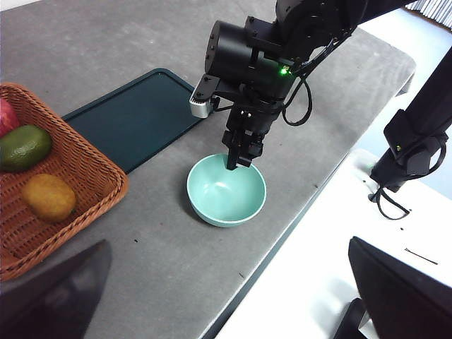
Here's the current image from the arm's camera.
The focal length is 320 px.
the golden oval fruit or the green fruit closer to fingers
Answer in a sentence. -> It would be the golden oval fruit.
